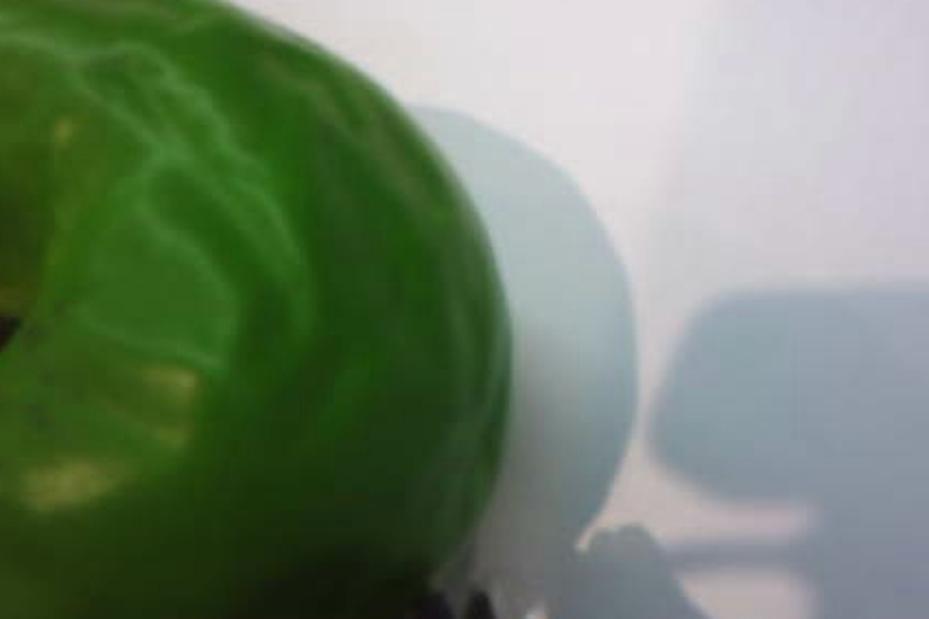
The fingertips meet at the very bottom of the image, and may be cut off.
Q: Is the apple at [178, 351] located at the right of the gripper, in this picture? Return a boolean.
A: false
